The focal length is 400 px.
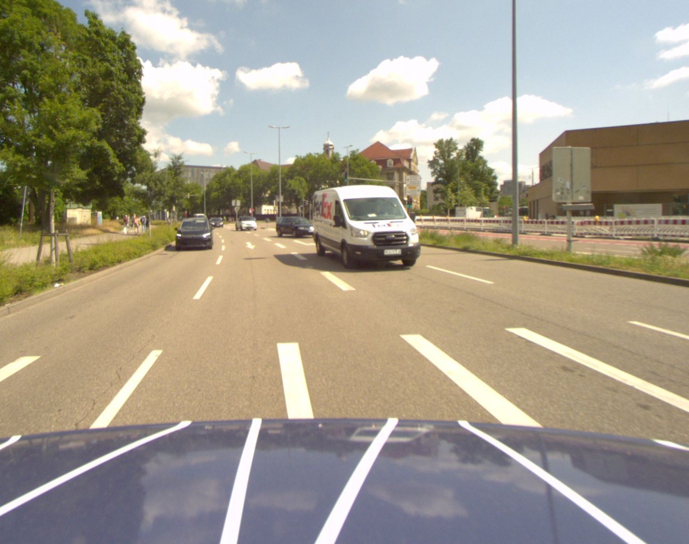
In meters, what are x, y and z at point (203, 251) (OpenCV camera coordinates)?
(-7.05, -0.96, 18.97)

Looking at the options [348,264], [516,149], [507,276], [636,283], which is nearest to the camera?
[636,283]

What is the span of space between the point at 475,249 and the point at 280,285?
354 inches

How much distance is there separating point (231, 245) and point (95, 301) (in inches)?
572

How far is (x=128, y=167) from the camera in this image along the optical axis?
1181 inches

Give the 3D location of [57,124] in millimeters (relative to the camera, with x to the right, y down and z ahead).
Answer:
(-7032, -3550, 8270)

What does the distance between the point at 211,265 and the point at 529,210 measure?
53.3m

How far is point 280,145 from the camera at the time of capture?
46.5 meters

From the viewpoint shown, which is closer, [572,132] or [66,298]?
[66,298]

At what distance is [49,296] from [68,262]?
239cm

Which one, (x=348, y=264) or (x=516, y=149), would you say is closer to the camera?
(x=348, y=264)

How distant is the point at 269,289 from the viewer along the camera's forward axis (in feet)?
29.3

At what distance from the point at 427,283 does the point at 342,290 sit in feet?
6.98

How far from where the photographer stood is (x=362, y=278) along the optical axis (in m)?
10.7

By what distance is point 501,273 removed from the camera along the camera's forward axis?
37.2ft

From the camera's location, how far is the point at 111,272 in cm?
1078

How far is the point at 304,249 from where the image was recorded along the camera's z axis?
752 inches

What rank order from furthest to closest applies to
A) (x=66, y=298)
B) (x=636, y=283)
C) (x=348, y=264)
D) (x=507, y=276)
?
(x=348, y=264) → (x=507, y=276) → (x=636, y=283) → (x=66, y=298)

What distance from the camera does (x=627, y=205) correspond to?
33.9 m

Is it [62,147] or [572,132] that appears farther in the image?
[572,132]

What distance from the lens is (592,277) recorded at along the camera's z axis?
35.1 feet

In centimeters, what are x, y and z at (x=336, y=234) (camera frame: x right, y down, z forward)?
(-35, -113, 1235)

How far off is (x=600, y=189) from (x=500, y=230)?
6.94 m
